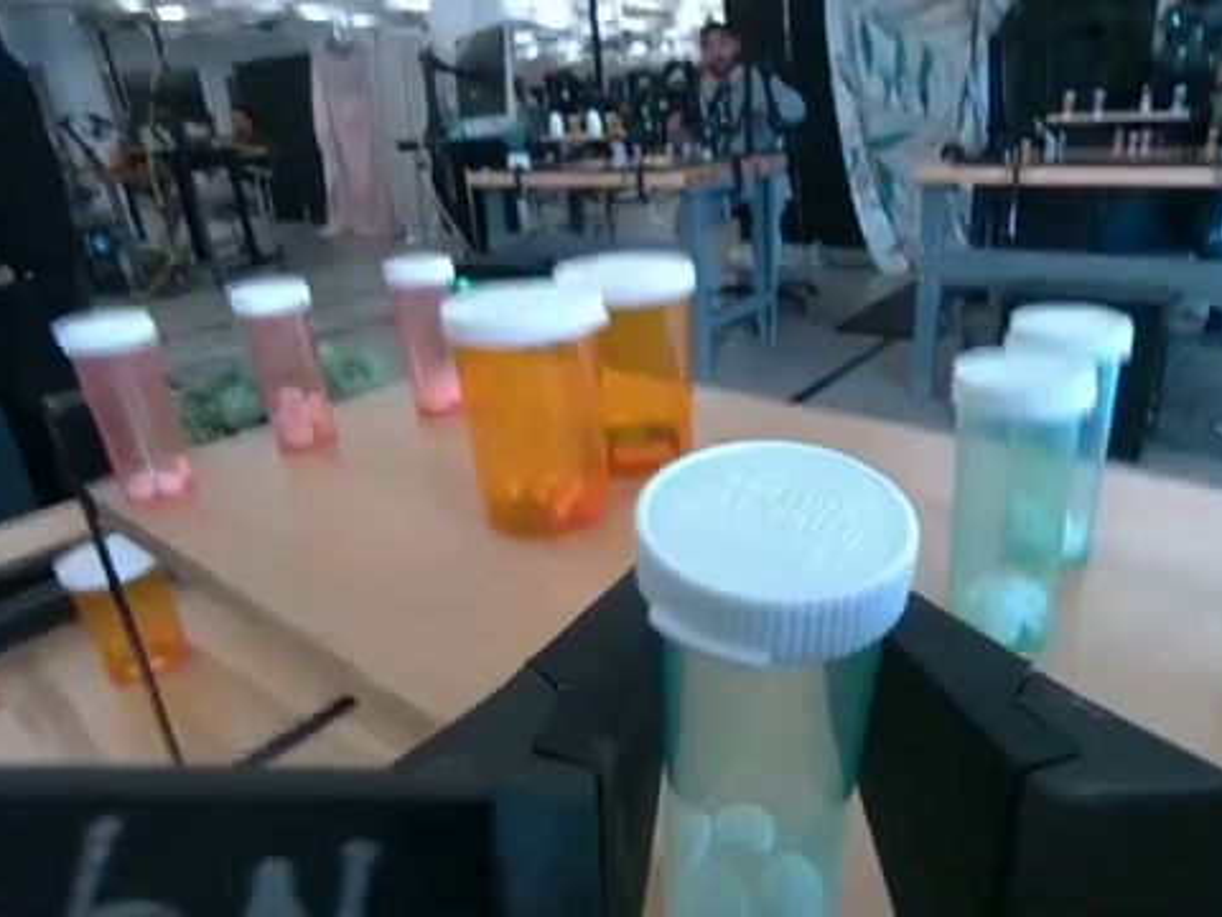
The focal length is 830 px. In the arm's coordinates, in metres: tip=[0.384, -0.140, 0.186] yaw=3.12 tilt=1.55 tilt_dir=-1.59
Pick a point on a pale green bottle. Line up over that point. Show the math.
Pale green bottle: at (775, 668)
Where the gripper would land: (781, 870)
Offset right in the picture ≈ 0.000 m
Offset up in the picture ≈ -0.027 m, after correcting for the viewing angle (in raw pixels, the point is above the landing spot)
Picture right, in the arm's axes = (cos(yaw), sin(yaw)) = (cos(3.12), sin(3.12)) = (-1.000, 0.022)
Picture up, in the arm's axes = (-sin(yaw), cos(yaw)) = (-0.022, -1.000)
Move = offset right × picture right + offset up × picture up = 0.000 × (-1.000, 0.022) + (-0.027) × (-0.022, -1.000) = (0.001, 0.027) m
Goal = tip + move = (0.384, -0.140) + (0.001, 0.027) = (0.385, -0.113) m
Length of the move = √(0.001² + 0.027²) = 0.027 m
Lined up before moving (within 0.02 m)? 0.027 ≥ 0.02, so no
